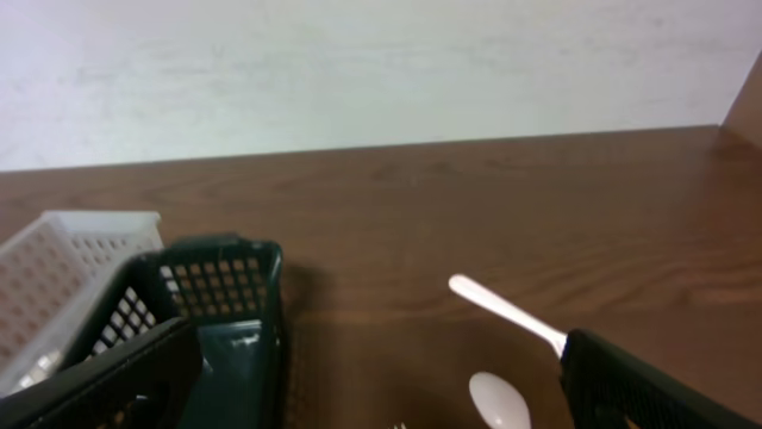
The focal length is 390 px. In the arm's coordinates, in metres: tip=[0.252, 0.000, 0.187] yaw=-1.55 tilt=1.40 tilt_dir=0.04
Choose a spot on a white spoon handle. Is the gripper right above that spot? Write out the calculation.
White spoon handle: at (464, 286)
Going straight down, the gripper lands: below the picture
Error right in the picture: about 0.060 m
Error up in the picture: about 0.208 m
Picture right, in the arm's axes = (cos(yaw), sin(yaw)) = (cos(-1.55), sin(-1.55)) = (0.021, -1.000)
Picture up, in the arm's axes = (-sin(yaw), cos(yaw)) = (1.000, 0.021)
Move = error right * picture right + error up * picture up = 0.060 * (0.021, -1.000) + 0.208 * (1.000, 0.021) = (0.209, -0.056) m
Goal = tip + move = (0.252, 0.000) + (0.209, -0.056) = (0.461, -0.056) m
Distance to move = sqrt(0.209^2 + (-0.056)^2) = 0.216 m
Lined up (within 0.02 m)? 0.216 >= 0.02, so no
